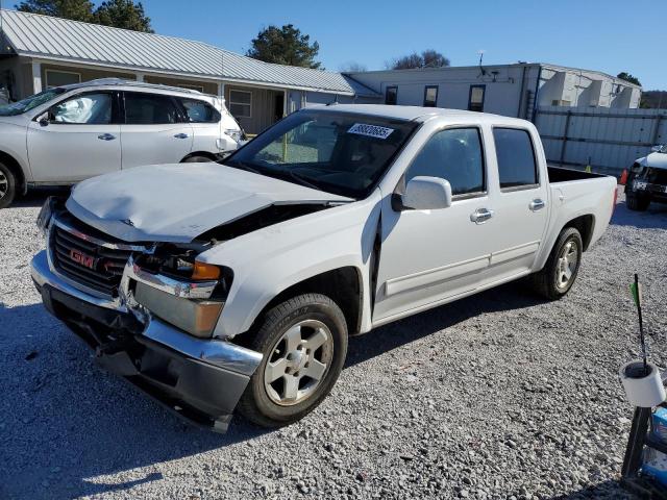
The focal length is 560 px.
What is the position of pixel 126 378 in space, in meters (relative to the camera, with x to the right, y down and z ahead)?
(-1.07, 0.67, 2.93)

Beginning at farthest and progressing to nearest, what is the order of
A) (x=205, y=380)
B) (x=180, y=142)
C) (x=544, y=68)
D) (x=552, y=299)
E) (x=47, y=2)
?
(x=47, y=2), (x=544, y=68), (x=180, y=142), (x=552, y=299), (x=205, y=380)

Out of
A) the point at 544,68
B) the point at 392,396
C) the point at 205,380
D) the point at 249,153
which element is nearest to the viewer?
the point at 205,380

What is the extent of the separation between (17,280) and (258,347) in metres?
3.46

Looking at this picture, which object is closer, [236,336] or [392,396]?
[236,336]

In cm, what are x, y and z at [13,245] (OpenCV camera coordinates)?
(-362, -5, 638)

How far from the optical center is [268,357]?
3.04 meters

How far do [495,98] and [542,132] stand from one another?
12.6 feet

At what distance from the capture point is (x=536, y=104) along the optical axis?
24.8m

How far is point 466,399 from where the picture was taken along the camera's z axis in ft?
12.5

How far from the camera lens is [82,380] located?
3629mm

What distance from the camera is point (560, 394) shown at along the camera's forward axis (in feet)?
13.0

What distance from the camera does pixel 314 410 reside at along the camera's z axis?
3.52 metres

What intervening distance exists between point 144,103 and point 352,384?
666 centimetres

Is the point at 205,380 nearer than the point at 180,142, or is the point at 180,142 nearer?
the point at 205,380

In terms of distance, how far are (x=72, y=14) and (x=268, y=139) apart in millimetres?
42806

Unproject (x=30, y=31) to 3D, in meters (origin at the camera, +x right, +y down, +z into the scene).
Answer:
(-11.21, -8.09, 20.91)

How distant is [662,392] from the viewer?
8.18 feet

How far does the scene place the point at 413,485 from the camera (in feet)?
9.53

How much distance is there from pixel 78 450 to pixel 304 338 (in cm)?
134

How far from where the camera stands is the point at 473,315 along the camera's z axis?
5.39 m

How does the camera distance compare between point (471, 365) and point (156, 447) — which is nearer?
point (156, 447)

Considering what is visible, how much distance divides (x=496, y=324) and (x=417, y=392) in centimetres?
165
